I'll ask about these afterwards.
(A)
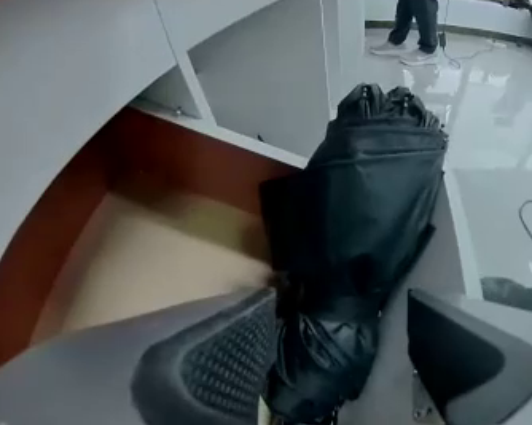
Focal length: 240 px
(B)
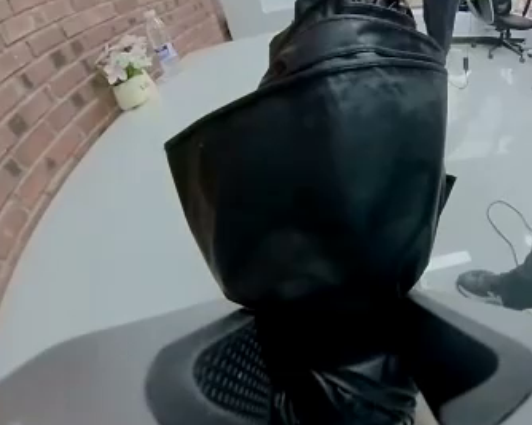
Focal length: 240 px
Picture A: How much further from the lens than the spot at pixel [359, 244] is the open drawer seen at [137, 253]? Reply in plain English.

The depth offset of the open drawer seen at [137, 253] relative to the spot at pixel [359, 244] is 3.9 inches.

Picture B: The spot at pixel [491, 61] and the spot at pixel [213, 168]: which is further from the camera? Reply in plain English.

Looking at the spot at pixel [491, 61] and the spot at pixel [213, 168], the one further back is the spot at pixel [491, 61].

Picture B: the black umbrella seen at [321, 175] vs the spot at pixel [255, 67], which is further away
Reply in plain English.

Seen from the camera, of the black umbrella seen at [321, 175] and the spot at pixel [255, 67] the further one is the spot at pixel [255, 67].

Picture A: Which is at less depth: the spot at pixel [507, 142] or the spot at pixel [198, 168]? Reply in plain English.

Comparing the spot at pixel [507, 142] and the spot at pixel [198, 168], the smaller distance from the camera belongs to the spot at pixel [198, 168].

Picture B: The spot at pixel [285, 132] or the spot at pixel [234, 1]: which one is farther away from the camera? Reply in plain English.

Comparing the spot at pixel [234, 1] and the spot at pixel [285, 132], the more distant object is the spot at pixel [234, 1].

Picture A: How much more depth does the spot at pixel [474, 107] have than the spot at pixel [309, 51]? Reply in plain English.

Relative to the camera, the spot at pixel [474, 107] is deeper than the spot at pixel [309, 51] by 14.4 inches.

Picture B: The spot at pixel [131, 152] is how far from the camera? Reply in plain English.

The z-distance from the camera to the spot at pixel [131, 152] is 19.5 inches.

